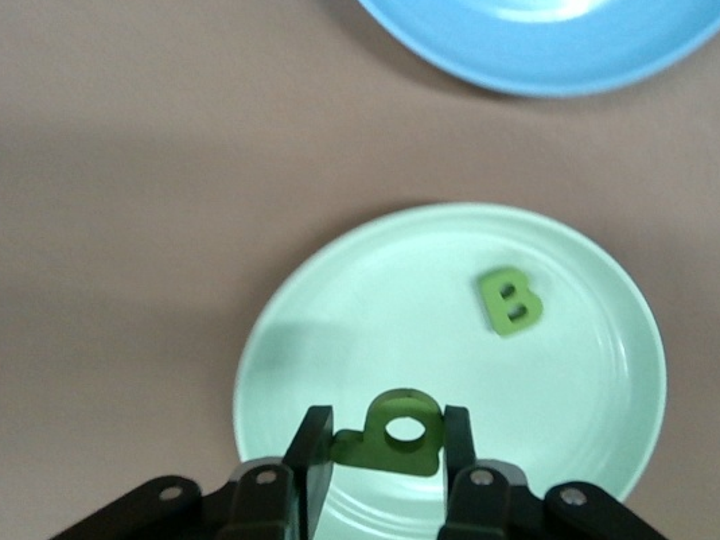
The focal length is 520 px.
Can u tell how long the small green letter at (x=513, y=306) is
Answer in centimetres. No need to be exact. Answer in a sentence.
From one end to the other, the small green letter at (x=513, y=306) is roughly 3 cm.

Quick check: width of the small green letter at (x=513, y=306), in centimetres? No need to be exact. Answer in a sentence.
Measured across, the small green letter at (x=513, y=306) comes to 2 cm.

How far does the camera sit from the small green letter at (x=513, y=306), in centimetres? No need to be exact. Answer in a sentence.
From where the picture was taken, the small green letter at (x=513, y=306) is about 24 cm away.

